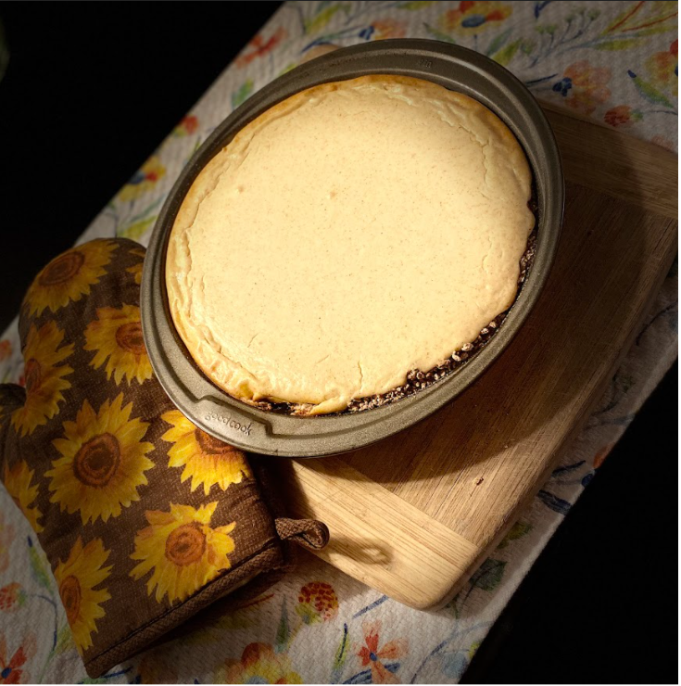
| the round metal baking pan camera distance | 521 mm. |
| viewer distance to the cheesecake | 572 mm. |
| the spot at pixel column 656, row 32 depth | 634 mm. |
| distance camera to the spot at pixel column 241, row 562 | 555 mm. |
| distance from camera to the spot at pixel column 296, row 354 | 557 mm. |
